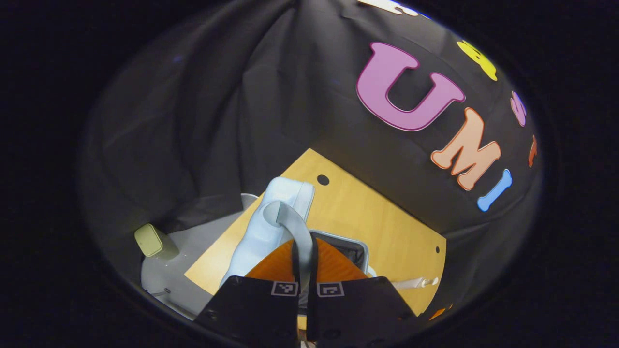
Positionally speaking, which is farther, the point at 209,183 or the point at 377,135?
the point at 209,183

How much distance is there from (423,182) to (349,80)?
0.529 m

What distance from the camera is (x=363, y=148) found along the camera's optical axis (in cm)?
56.6

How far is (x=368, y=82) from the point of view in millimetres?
366

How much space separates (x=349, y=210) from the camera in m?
0.577

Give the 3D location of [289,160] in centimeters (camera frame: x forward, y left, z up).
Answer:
(82.7, 11.1, 10.8)

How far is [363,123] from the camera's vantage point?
19.21 inches

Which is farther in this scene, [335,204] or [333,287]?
[335,204]

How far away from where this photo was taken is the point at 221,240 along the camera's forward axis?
316 millimetres

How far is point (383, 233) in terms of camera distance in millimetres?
552

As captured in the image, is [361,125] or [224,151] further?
[224,151]

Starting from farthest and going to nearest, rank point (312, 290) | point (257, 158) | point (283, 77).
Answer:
point (257, 158) → point (283, 77) → point (312, 290)

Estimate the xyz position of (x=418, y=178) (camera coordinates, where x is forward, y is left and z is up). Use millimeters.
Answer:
(520, -443, -4)

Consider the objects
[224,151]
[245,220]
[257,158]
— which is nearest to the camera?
[245,220]

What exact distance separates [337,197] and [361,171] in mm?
181

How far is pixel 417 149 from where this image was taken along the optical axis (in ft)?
1.446

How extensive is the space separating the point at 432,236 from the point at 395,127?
0.757m

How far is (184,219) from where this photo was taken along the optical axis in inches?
28.73

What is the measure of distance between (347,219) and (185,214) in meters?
0.947

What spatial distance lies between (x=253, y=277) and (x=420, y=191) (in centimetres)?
71.3

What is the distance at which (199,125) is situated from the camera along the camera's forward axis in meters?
0.496

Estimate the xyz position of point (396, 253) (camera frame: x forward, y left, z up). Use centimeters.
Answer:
(50.2, -36.5, -36.2)

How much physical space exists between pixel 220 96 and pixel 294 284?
703 mm
